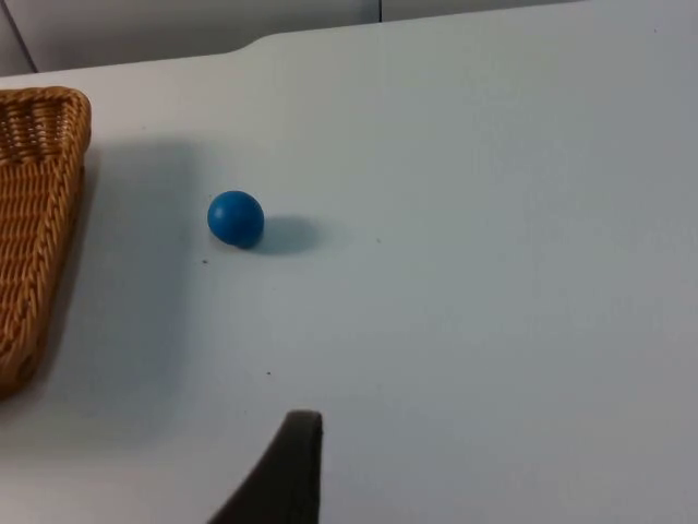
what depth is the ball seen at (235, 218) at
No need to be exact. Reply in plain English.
Along the camera's viewing axis, the ball seen at (235, 218) is 19 inches out.
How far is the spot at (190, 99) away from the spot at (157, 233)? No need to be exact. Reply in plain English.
A straight line from the spot at (190, 99) to the spot at (157, 233) would be 7 inches long.
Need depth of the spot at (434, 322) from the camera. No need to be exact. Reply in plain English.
Relative to the camera, the spot at (434, 322) sits at a depth of 18 inches.
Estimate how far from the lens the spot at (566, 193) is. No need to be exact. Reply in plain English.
The estimated depth of the spot at (566, 193) from the camera is 21 inches.
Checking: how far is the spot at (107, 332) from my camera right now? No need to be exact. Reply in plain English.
The z-distance from the camera to the spot at (107, 332) is 19 inches.
